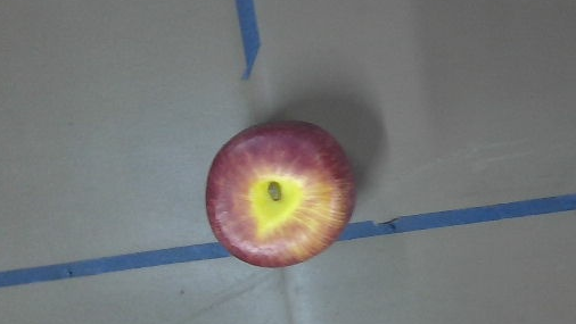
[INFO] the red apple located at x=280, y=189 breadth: 7.1 centimeters
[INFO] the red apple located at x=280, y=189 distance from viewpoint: 25.1 centimeters
